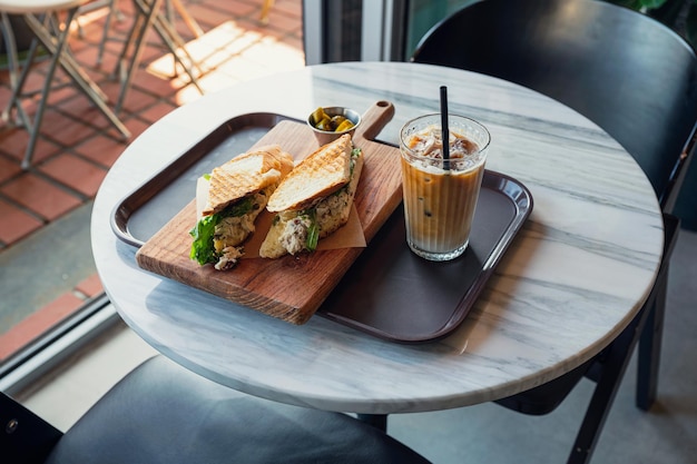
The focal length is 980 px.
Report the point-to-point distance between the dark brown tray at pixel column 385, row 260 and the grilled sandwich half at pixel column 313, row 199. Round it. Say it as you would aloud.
Ten centimetres
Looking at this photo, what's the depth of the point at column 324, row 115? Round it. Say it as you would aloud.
One hundred twelve centimetres
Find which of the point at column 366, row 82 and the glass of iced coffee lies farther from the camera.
The point at column 366, row 82
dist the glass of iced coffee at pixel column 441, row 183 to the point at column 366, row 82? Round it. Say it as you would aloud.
Forty centimetres
